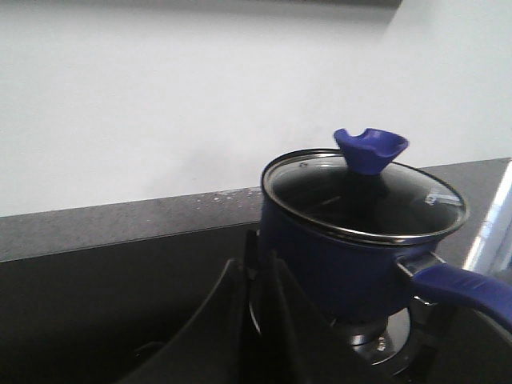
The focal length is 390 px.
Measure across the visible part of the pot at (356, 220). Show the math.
Physical size ~ 15.3 cm
Opposite edges: (383, 317), (393, 133)
Apparent size = sqrt((393 - 383)**2 + (317 - 133)**2) = 184 px
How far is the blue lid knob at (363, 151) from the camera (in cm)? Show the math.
Physical size ~ 4.5 cm
Opposite edges: (342, 151), (402, 151)
Apparent size = 402 - 342 = 60 px
Depth = focal length * physical size / apparent size = 390 * 4.5 / 60 = 29.2 cm
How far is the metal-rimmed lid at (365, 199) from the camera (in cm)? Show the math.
Physical size ~ 16.5 cm
Opposite edges: (262, 177), (464, 221)
Apparent size = sqrt((464 - 262)**2 + (221 - 177)**2) = 207 px
Depth = focal length * physical size / apparent size = 390 * 16.5 / 207 = 31.1 cm
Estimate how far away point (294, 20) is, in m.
0.53
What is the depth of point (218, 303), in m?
0.08
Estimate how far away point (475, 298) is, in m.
0.24
